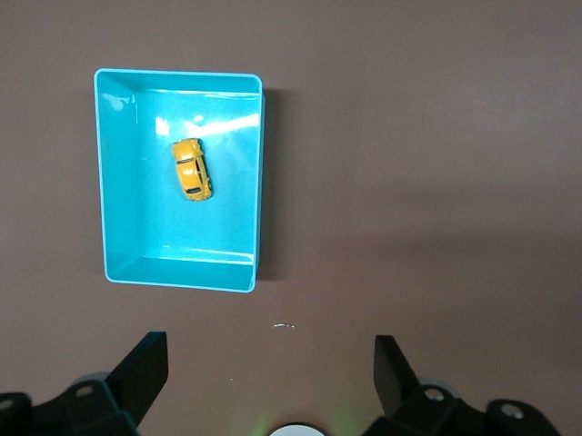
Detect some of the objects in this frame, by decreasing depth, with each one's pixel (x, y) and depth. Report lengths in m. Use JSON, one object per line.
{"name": "blue plastic bin", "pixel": [153, 234], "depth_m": 0.645}
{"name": "yellow toy car", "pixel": [191, 170], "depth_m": 0.587}

